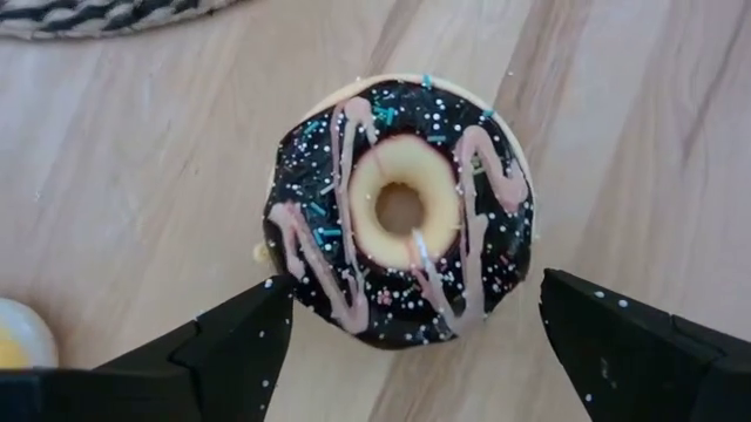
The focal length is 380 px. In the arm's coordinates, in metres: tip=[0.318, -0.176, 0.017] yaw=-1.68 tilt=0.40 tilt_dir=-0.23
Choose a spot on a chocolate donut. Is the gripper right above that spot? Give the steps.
Chocolate donut: pixel (399, 211)
Going straight down, the gripper lands at: (413, 281)
Error right in the picture ≈ -0.004 m
Error up in the picture ≈ 0.020 m
Picture right, in the arm's axes = (cos(yaw), sin(yaw)) = (cos(-1.68), sin(-1.68)) = (-0.109, -0.994)
Picture up, in the arm's axes = (-sin(yaw), cos(yaw)) = (0.994, -0.109)
Move = error right * picture right + error up * picture up = -0.004 * (-0.109, -0.994) + 0.020 * (0.994, -0.109) = (0.020, 0.002) m
Target = tip + move = (0.318, -0.176) + (0.020, 0.002) = (0.338, -0.174) m
Length of the move = sqrt(0.020^2 + 0.002^2) = 0.02010 m
Lined up (within 0.02 m)? 0.02010 >= 0.02, so no
